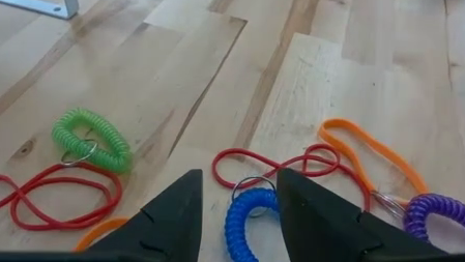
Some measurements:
How far is the green coil @ (113,159) from where the fingertips are?
0.112 m.
Tell me the sideways distance I'd have to cover to line up with the purple coil @ (427,203).
0.106 m right.
What's the approach distance from the fingertips to the purple coil @ (427,203)?
0.058 m.
I'm the arm. In my wrist camera, how far is the purple coil @ (427,203) above or below where I'm pointing?
0.047 m down.
